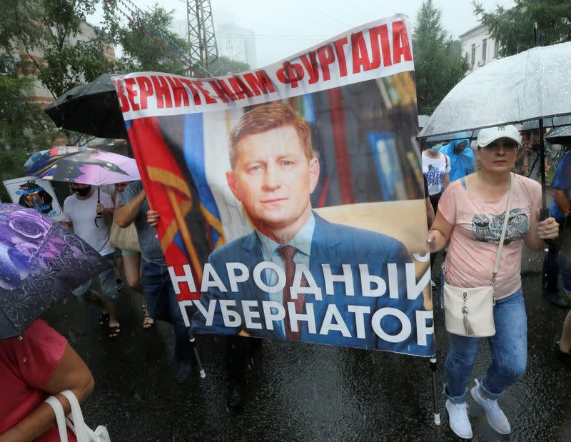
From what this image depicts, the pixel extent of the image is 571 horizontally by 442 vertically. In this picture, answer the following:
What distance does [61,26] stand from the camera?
29.1ft

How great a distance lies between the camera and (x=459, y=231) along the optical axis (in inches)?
83.7

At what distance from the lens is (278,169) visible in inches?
81.7

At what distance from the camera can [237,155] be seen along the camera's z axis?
7.02ft

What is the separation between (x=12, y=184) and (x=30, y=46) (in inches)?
239

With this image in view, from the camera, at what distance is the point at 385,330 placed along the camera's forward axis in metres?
2.12

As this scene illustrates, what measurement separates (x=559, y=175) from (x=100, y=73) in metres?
9.45

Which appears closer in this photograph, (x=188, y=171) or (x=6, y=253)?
(x=6, y=253)

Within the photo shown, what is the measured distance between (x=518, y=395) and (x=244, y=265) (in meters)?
2.14

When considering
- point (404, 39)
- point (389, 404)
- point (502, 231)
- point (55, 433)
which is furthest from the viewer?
point (389, 404)

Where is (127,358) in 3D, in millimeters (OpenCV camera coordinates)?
(-1517, 1315, 3551)

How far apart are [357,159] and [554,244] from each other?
185 centimetres

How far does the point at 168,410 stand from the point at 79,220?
7.00 ft

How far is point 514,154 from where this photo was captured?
196 cm

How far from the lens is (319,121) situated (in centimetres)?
192

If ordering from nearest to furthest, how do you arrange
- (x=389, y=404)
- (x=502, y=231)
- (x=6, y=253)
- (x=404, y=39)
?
(x=6, y=253), (x=404, y=39), (x=502, y=231), (x=389, y=404)

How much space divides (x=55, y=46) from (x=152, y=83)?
29.1 ft

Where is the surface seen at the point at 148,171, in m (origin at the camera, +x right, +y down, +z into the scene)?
(-0.87, -0.31, 2.35)

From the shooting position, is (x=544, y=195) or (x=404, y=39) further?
(x=544, y=195)

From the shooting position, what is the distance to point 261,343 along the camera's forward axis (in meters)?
3.44

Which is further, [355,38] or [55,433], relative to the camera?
[355,38]

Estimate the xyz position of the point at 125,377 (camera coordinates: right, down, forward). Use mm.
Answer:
(-1417, 1382, 3271)

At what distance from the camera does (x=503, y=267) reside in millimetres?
2033
